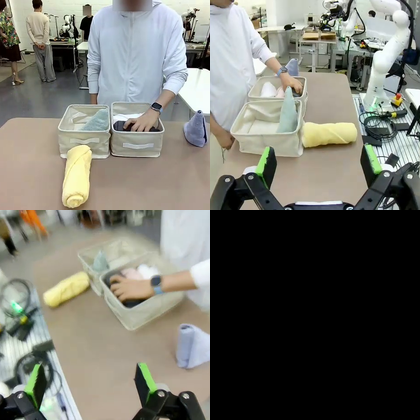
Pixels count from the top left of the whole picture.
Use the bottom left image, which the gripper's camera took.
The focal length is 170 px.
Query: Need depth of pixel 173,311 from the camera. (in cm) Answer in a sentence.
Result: In this image, the depth of pixel 173,311 is roughly 64 cm.
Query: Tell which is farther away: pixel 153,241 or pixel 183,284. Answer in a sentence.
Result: Comparing pixel 183,284 and pixel 153,241, the more distant object is pixel 153,241.
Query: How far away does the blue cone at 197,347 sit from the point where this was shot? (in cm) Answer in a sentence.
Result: The blue cone at 197,347 sits 42 cm from the camera.
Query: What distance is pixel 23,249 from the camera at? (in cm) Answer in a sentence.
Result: The distance from the camera to pixel 23,249 is 322 cm.
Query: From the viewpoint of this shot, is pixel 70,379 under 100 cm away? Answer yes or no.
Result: Yes
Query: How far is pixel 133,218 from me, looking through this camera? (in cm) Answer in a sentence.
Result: The image puts pixel 133,218 at a depth of 280 cm.
